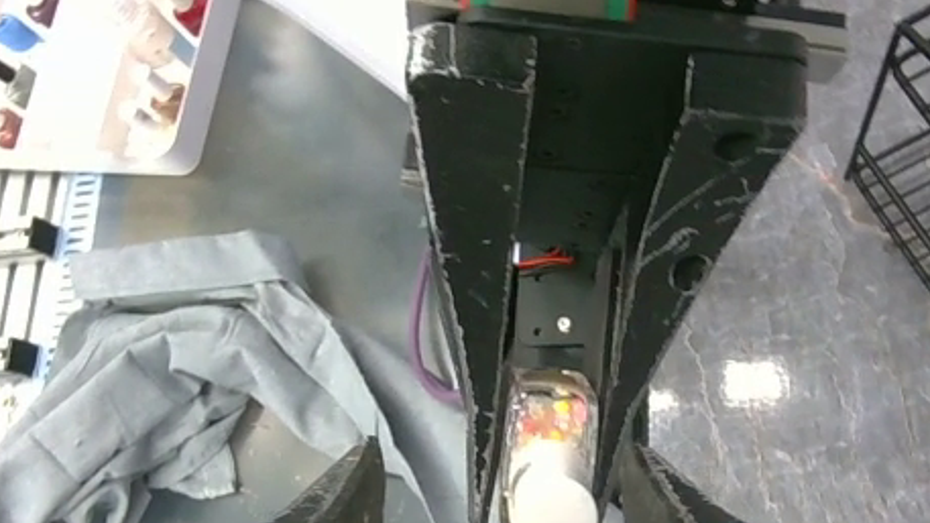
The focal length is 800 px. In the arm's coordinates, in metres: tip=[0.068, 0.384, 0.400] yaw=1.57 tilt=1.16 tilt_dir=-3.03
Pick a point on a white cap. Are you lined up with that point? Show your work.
White cap: at (552, 507)
Going straight down, the gripper lands at: (511, 471)
Gap right in the picture ≈ 0.009 m
Gap up in the picture ≈ -0.007 m
Picture right, in the arm's axes = (cos(yaw), sin(yaw)) = (cos(1.57), sin(1.57)) = (0.001, 1.000)
Picture up, in the arm's axes = (-sin(yaw), cos(yaw)) = (-1.000, 0.001)
Move = gap right × picture right + gap up × picture up = 0.009 × (0.001, 1.000) + (-0.007) × (-1.000, 0.001) = (0.007, 0.009) m
Target = tip + move = (0.068, 0.384) + (0.007, 0.009) = (0.075, 0.393) m
Distance to move = √(0.007² + 0.009²) = 0.011 m
Lined up (within 0.02 m)? 0.011 < 0.02, so yes
